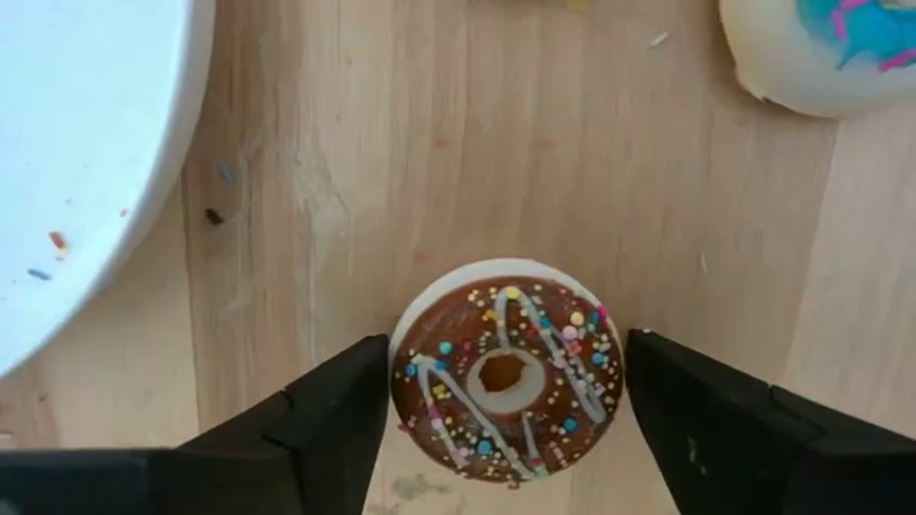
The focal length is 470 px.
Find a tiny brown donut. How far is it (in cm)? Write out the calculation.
Position in the image: (508, 375)
Edge pixels: (425, 290), (587, 451)
Apparent size = sqrt((587 - 425)^2 + (451 - 290)^2) = 228 px
Physical size ≈ 4.8 cm
Distance = focal length * physical size / apparent size = 470 * 4.8 / 228 = 9.9 cm
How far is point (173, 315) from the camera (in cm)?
11.2
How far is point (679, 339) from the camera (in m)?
0.113
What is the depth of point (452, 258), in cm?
10.9
